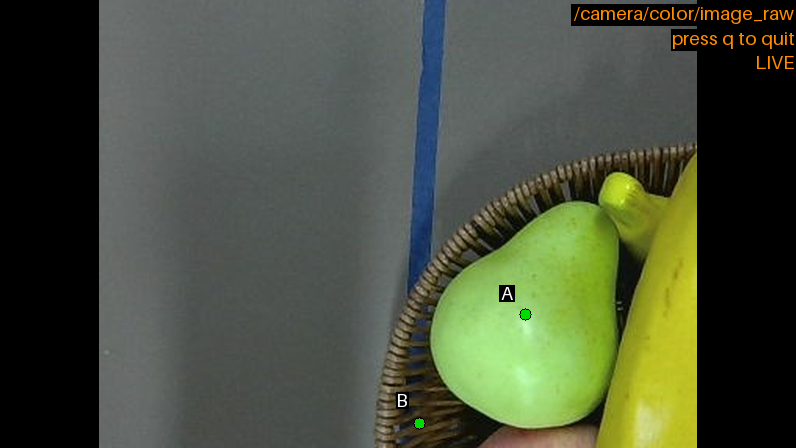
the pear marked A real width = 0.068 metres.
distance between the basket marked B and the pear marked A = 0.087 metres.
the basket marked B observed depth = 0.307 metres.
